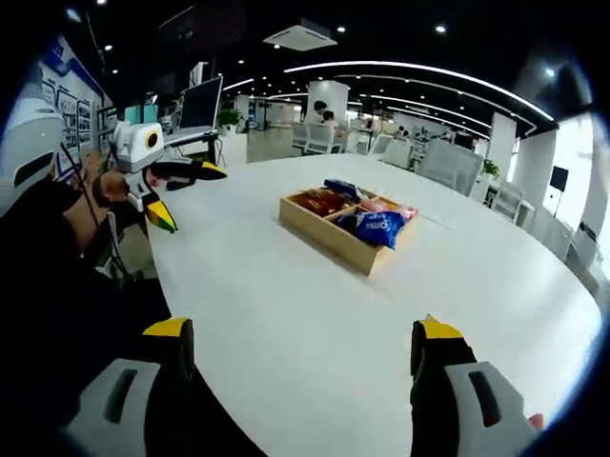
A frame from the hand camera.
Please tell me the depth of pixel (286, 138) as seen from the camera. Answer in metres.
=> Its depth is about 4.911 metres.
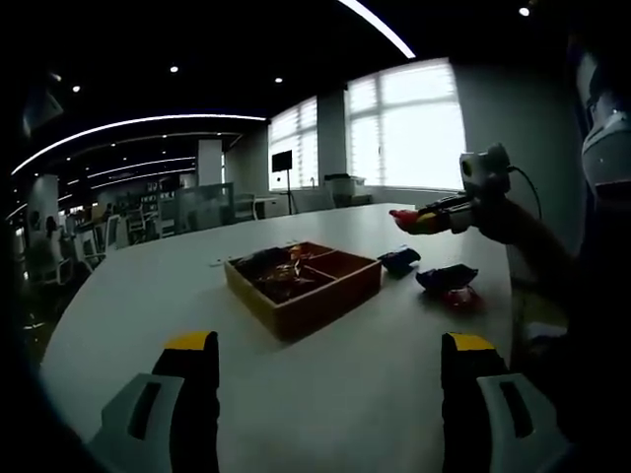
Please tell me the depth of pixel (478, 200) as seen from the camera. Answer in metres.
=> Its depth is about 0.232 metres.
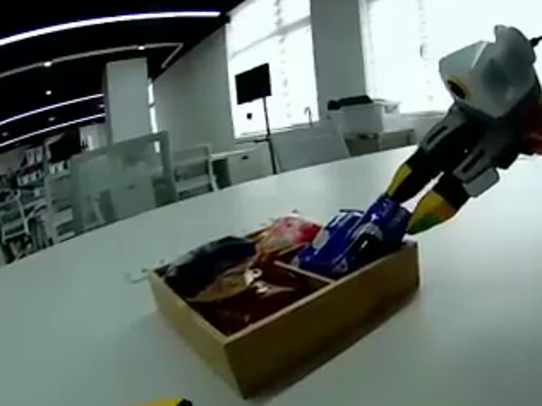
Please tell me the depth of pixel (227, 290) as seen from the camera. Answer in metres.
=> Its depth is about 0.265 metres.
